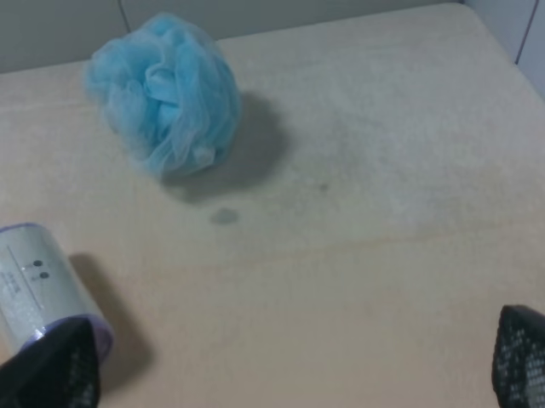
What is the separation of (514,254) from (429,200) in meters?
0.082

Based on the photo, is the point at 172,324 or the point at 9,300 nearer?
the point at 9,300

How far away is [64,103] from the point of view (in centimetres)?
58.5

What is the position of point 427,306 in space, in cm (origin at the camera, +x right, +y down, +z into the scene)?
(11.7, 7.7, 39.8)

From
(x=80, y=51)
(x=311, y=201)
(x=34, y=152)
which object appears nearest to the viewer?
(x=311, y=201)

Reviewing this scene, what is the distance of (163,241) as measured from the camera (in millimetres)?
455

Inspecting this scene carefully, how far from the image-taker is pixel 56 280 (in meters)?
0.367

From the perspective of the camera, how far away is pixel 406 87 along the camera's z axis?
561mm

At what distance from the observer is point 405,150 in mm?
503

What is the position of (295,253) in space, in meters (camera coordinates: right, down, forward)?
(0.018, 0.041, 0.436)

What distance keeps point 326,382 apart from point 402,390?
0.170ft

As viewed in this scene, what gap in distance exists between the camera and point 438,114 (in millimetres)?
531

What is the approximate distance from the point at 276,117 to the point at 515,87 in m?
0.253

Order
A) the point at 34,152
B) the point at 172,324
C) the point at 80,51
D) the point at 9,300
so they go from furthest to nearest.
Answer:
the point at 80,51 > the point at 34,152 > the point at 172,324 > the point at 9,300

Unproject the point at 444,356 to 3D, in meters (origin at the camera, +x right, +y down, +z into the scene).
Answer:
(0.122, 0.108, 0.373)

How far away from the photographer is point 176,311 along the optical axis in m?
0.411

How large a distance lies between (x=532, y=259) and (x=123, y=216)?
0.351 m

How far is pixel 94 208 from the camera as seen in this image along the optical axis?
484 mm

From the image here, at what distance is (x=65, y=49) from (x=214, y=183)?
0.282m

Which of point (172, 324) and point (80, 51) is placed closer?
point (172, 324)

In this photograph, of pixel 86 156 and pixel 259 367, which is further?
pixel 86 156

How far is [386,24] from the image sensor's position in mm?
637

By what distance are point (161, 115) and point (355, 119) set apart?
205 mm
